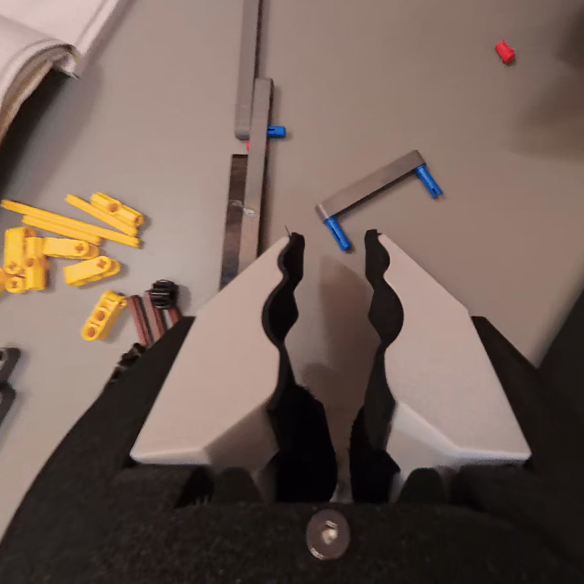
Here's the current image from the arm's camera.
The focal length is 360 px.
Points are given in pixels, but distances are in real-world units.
The vector from pixel [358, 68] to pixel [411, 422] has a length of 0.176 m.
The vector from pixel [453, 426] to pixel [148, 133] has a length of 0.192 m.
The vector from pixel [59, 242] to pixel [328, 167] has a length of 0.129 m.
The photo places pixel [59, 242] at a depth of 0.182 m.
